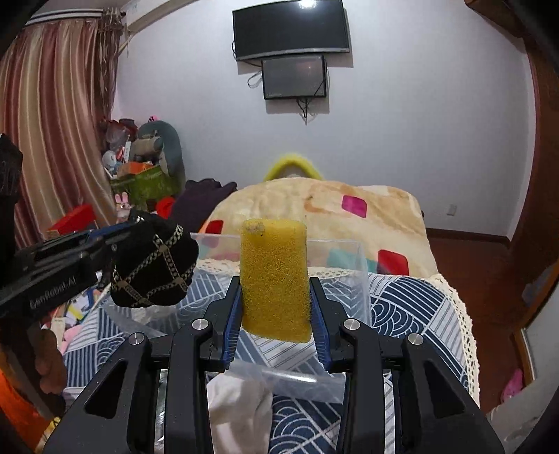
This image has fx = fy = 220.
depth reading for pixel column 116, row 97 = 1.39 m.
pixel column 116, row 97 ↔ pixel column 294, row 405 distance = 2.49 m.
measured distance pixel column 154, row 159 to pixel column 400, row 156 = 1.82 m.
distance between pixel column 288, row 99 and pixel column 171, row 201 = 0.95 m.
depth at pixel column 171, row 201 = 1.09 m.
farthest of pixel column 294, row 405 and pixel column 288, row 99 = Pixel column 288, row 99.
